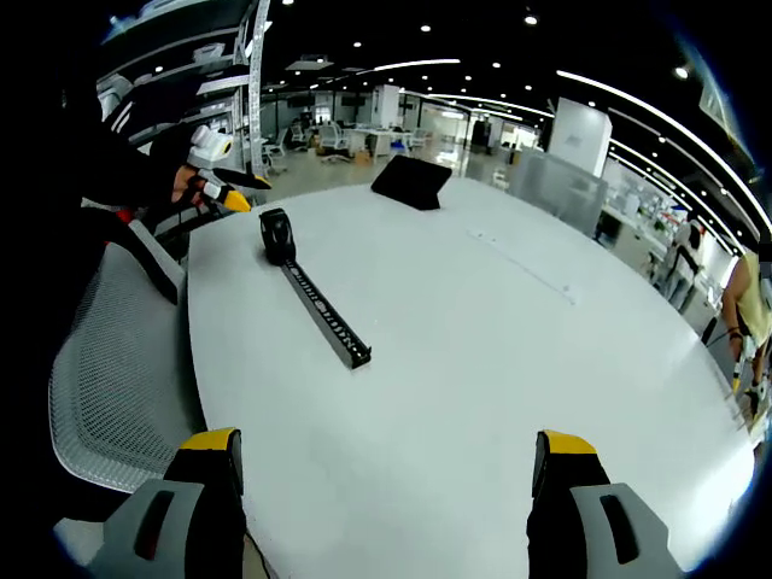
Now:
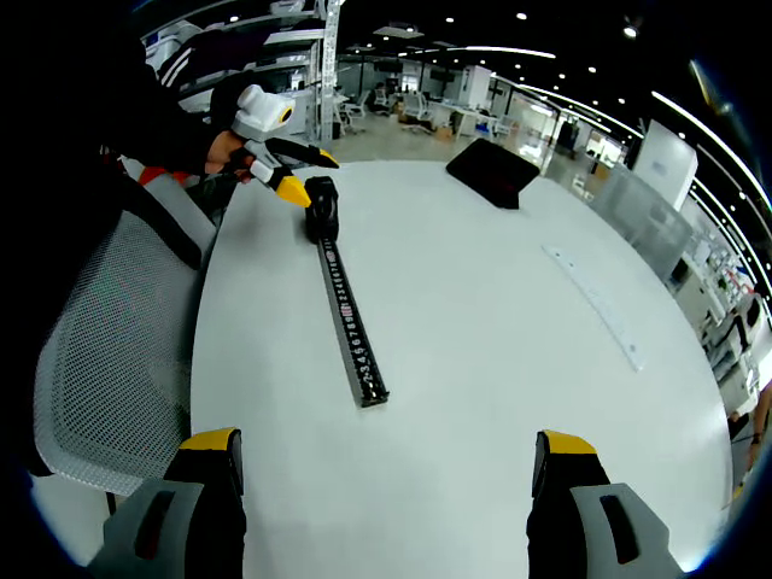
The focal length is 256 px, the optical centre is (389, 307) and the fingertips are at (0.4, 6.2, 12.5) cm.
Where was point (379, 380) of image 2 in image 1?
[360, 343]
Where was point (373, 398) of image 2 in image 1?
[360, 358]
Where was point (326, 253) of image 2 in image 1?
[290, 270]
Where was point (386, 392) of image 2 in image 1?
[368, 351]
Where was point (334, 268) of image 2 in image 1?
[300, 279]
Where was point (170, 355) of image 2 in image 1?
[170, 371]
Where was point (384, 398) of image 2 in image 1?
[368, 356]
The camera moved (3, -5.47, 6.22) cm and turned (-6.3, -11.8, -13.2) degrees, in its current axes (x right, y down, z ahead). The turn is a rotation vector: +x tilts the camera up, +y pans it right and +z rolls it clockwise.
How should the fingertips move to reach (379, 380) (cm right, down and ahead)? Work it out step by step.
Match in image 1: (360, 343)
Lens distortion: small
With the camera's turn undone = (360, 343) rotated by (6.3, 11.8, 13.2) degrees = (408, 313)
Disparity in y = 313 − 380 = -67 px
Pixels from centre = 313 − 307 = 6 px
Depth = (focal length × move down − pixels from centre × move ahead) / disparity = (256 × (-5.47) − 6 × 6.22) / (-67) = (-1400.32 − 37.32) / (-67) = -1437.64 / (-67) = 21.5 cm
Right of the camera ≈ -0.8 cm
Down from the camera ≈ 6.3 cm
Offset = (right, down, depth) − fingertips = (-0.8, 6.3, 21.5) − (0.4, 6.2, 12.5) = (-1.2, 0.1, 9.0) cm
Between the fingers? no
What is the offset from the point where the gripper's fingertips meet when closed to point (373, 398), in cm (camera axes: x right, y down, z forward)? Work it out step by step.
Match in image 1: (360, 358)
Lens distortion: small
With the camera's turn undone = (360, 358) rotated by (6.3, 11.8, 13.2) degrees = (405, 327)
Disparity in y = 327 − 398 = -71 px
Pixels from centre = 327 − 307 = 20 px
Depth = (focal length × move down − pixels from centre × move ahead) / disparity = (256 × (-5.47) − 20 × 6.22) / (-71) = (-1400.32 − 124.4) / (-71) = -1524.72 / (-71) = 21.5 cm
Right of the camera ≈ -1.4 cm
Down from the camera ≈ 8.0 cm
Offset = (right, down, depth) − fingertips = (-1.4, 8.0, 21.5) − (0.4, 6.2, 12.5) = (-1.8, 1.8, 9.0) cm
Between the fingers? no
